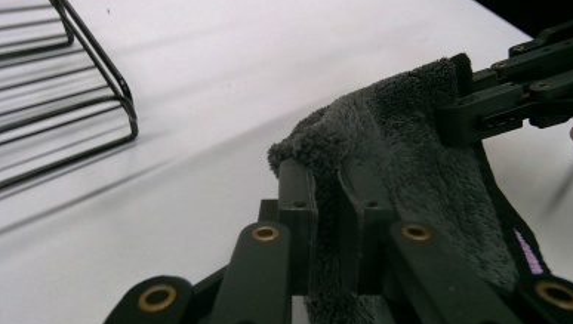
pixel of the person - not found
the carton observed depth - no carton visible
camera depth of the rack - 9 in
